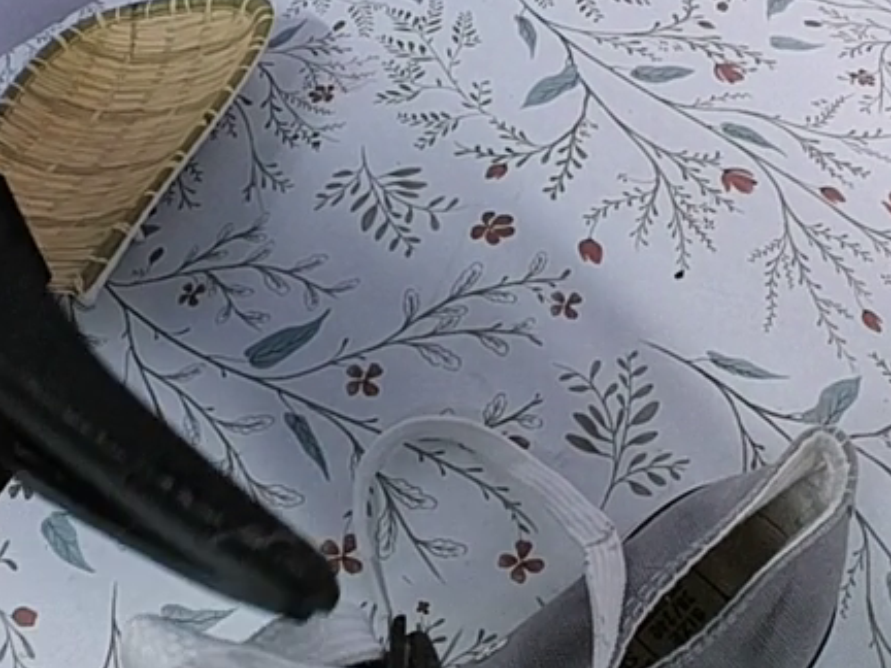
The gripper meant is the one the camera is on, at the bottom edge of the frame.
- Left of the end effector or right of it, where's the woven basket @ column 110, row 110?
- The woven basket @ column 110, row 110? left.
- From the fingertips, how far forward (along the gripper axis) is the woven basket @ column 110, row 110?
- Around 12.5 in to go.
